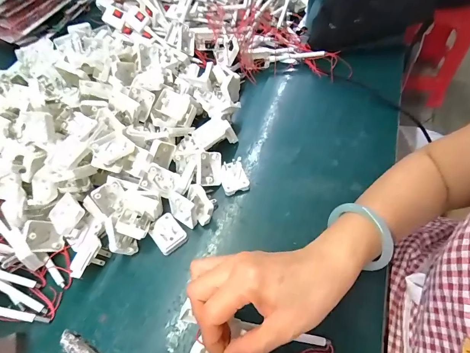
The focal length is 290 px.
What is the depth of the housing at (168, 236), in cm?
38.0
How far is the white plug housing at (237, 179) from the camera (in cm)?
42.8
